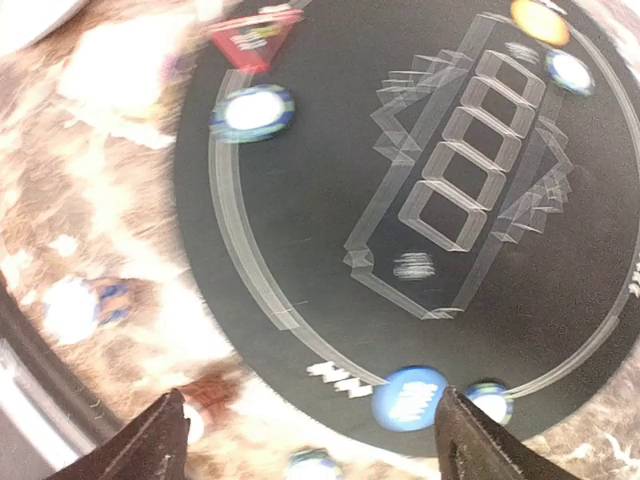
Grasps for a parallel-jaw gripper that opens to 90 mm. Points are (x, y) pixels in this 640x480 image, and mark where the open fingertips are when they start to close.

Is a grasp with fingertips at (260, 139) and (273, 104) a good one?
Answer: No

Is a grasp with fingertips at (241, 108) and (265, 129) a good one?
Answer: No

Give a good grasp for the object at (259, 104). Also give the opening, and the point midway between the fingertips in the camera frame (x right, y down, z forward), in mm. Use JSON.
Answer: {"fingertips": [[251, 157], [258, 84]], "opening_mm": 60, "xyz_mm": [-41, -88, 237]}

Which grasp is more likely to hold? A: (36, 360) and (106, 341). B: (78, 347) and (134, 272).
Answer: B

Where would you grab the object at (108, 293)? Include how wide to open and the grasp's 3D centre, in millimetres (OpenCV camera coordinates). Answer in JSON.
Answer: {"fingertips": [[93, 263], [107, 347]], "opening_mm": 61, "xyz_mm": [-152, 47, 211]}

